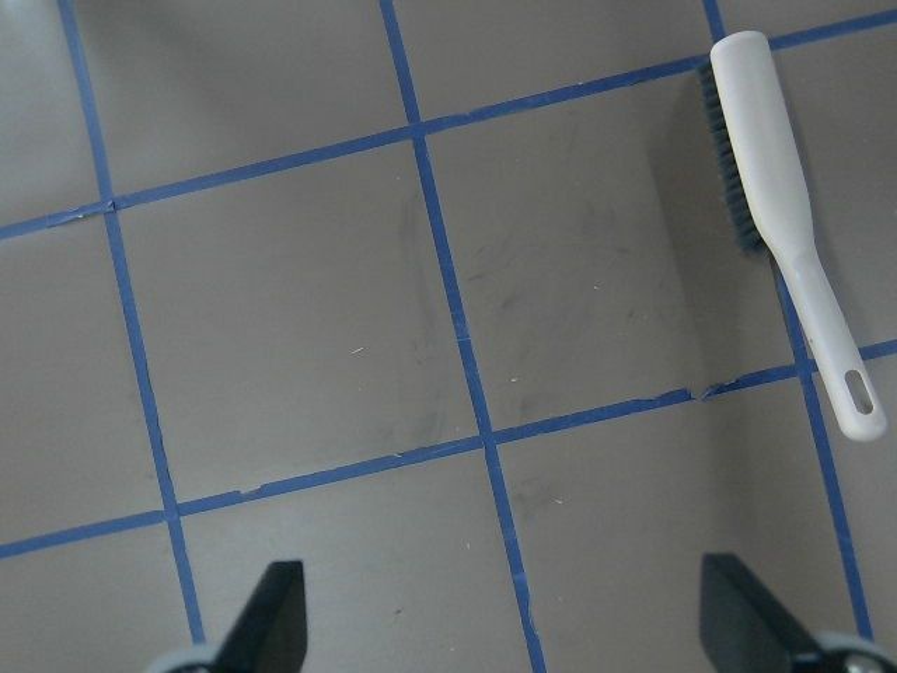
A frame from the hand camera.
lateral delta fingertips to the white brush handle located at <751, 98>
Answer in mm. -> Something like 183 mm right.
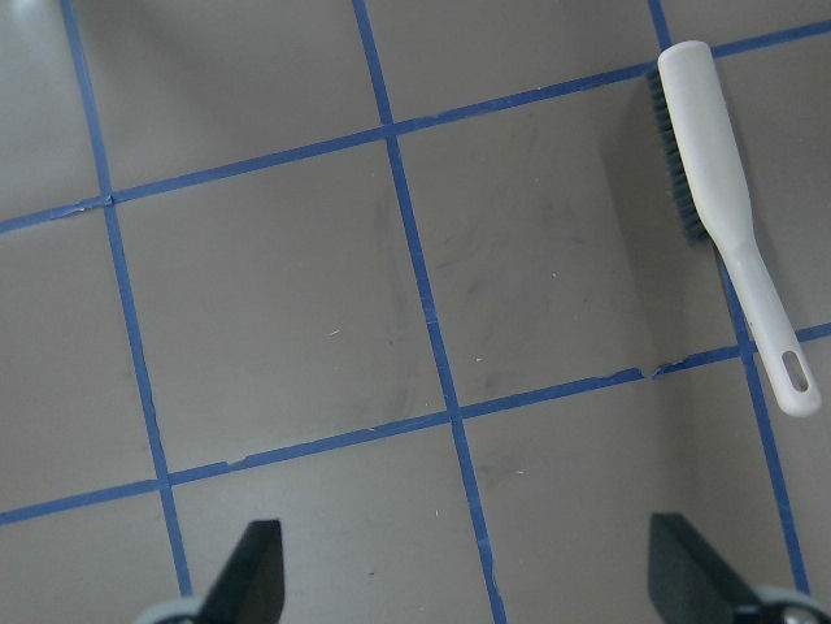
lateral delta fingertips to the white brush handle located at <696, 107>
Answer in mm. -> Something like 186 mm right.
